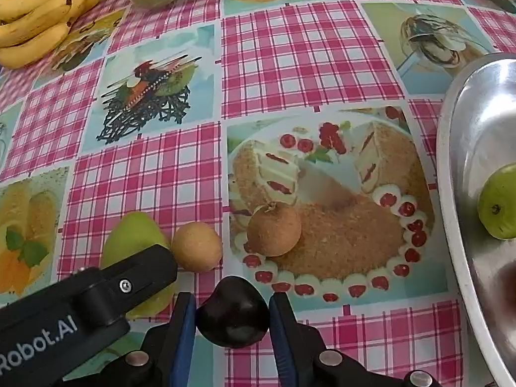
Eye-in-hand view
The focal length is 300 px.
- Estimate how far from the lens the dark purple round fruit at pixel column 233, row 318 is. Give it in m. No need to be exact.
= 0.11
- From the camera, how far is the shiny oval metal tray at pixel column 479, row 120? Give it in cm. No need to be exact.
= 13
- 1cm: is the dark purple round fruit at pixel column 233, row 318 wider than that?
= Yes
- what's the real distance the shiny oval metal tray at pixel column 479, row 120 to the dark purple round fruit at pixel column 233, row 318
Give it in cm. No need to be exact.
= 18
